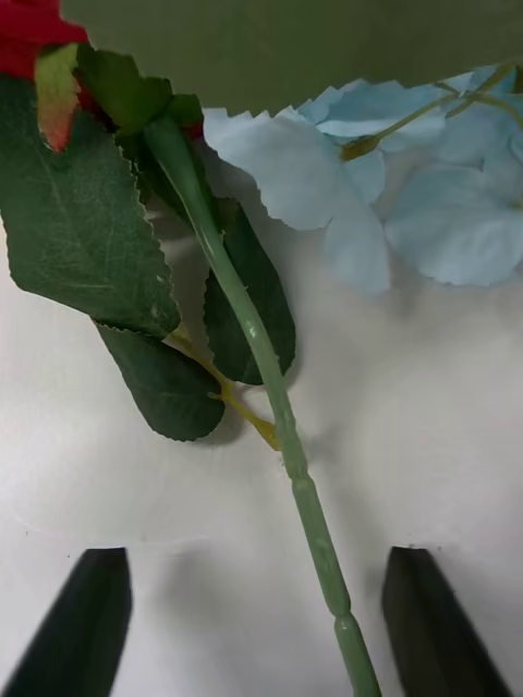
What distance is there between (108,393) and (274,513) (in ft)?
0.206

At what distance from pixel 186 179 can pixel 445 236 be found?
72mm

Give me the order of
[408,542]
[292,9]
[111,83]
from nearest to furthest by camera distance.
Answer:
1. [292,9]
2. [111,83]
3. [408,542]

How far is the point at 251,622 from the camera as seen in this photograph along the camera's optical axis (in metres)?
0.113

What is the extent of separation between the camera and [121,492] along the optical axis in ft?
0.418

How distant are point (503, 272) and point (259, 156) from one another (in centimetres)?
7.5

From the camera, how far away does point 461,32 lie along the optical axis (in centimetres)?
7.7

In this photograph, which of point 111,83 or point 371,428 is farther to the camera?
point 371,428

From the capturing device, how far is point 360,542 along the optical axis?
111mm

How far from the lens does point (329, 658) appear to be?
0.107 m

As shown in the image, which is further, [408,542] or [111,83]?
[408,542]

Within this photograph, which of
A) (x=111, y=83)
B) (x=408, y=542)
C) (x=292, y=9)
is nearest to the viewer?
(x=292, y=9)

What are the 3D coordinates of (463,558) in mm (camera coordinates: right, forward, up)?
(51, 106, -52)

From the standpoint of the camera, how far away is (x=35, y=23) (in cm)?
7.5

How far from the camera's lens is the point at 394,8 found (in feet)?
0.236

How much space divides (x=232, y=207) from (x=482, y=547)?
10.7 centimetres

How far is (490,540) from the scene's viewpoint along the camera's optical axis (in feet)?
0.346

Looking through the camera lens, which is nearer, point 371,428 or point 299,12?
point 299,12

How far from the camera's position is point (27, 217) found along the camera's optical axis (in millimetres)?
99

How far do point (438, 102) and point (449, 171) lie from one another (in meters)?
0.029

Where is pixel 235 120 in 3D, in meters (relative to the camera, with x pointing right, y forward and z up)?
(-0.004, 0.079, 0.043)

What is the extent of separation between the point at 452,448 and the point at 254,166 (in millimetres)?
85

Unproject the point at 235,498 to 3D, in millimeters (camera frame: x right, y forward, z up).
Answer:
(-7, 120, -42)
